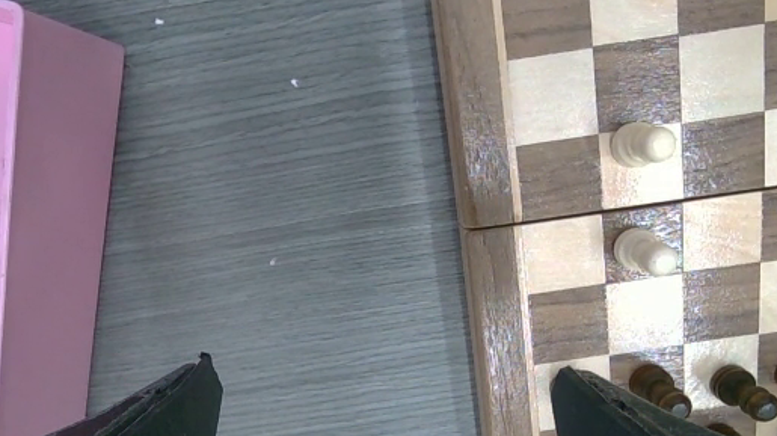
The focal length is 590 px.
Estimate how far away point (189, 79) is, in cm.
23.1
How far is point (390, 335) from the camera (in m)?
0.260
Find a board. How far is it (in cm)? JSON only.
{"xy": [571, 41], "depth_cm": 20.6}
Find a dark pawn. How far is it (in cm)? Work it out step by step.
Pixel: (735, 386)
Endpoints: (717, 373), (775, 416)
Apparent size = sqrt((775 - 717)^2 + (416 - 373)^2) = 72 px
Real size ≈ 2.7 cm
Distance from the camera = focal length * real size / apparent size = 590 * 2.7 / 72 = 22.1 cm
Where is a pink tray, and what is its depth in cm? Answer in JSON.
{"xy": [17, 86], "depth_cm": 16.3}
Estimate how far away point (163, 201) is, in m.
0.243
